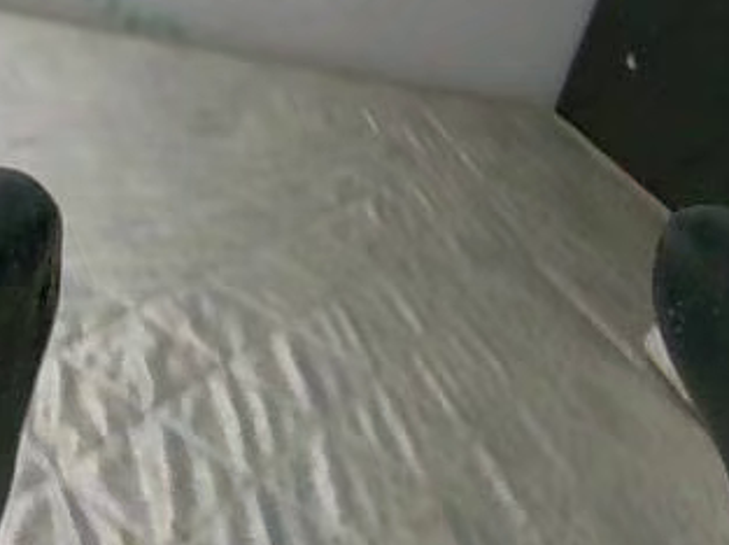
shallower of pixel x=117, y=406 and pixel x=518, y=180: Pixel x=117, y=406.
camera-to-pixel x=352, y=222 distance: 43 in.
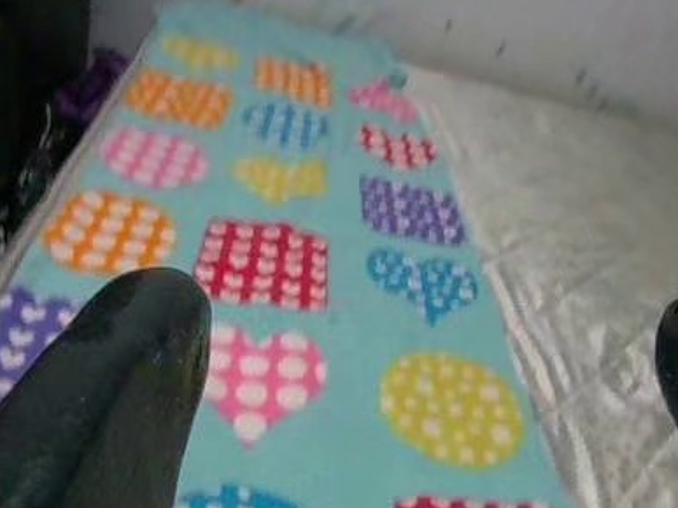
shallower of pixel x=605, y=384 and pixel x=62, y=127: Pixel x=605, y=384.
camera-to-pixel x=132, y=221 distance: 29 in.
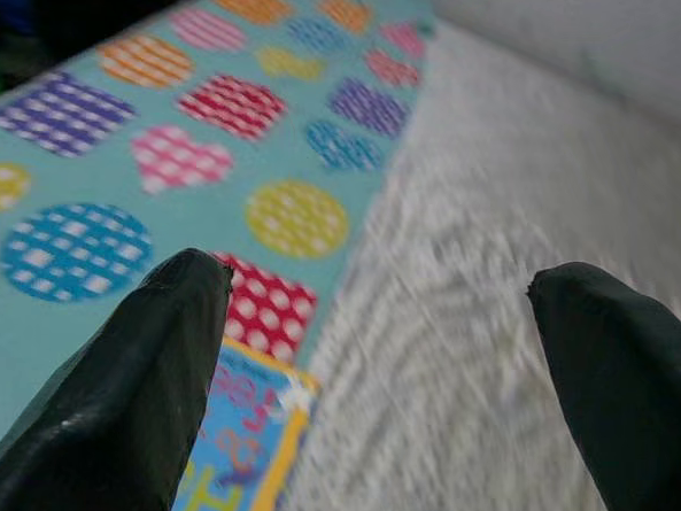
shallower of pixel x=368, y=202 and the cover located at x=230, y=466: The cover located at x=230, y=466.
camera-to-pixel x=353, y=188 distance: 27 in.
